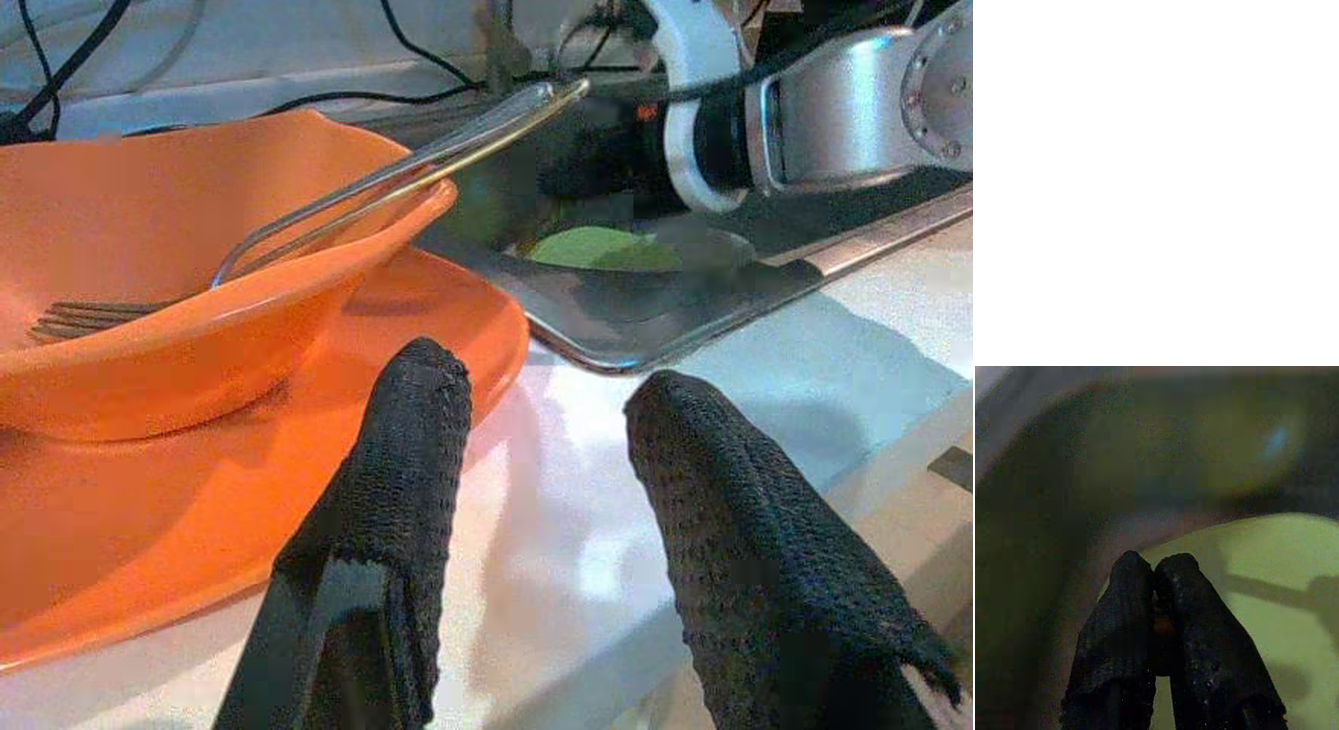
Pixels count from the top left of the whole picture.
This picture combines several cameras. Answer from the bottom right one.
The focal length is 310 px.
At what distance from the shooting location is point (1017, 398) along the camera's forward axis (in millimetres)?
208

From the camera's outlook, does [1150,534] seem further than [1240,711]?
Yes

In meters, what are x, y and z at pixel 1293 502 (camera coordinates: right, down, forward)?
(0.144, -0.048, 0.332)

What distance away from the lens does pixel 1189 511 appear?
12.75 inches

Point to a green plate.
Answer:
(1286,594)

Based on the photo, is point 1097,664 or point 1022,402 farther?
point 1022,402

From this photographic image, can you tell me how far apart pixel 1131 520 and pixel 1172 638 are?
9.47 inches

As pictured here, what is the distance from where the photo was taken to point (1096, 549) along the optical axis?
0.29 metres

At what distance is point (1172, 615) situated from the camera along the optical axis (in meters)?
0.07

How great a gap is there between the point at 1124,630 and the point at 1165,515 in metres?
0.26

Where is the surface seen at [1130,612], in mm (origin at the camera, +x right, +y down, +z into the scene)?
(-6, 14, 67)

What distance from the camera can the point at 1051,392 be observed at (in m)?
0.22

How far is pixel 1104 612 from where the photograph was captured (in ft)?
0.22

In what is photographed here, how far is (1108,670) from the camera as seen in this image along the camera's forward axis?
0.06 meters

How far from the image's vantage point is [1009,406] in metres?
0.20

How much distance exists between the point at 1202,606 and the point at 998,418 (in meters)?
0.19

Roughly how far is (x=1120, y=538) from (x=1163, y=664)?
0.24 metres

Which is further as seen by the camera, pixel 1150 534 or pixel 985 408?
pixel 1150 534
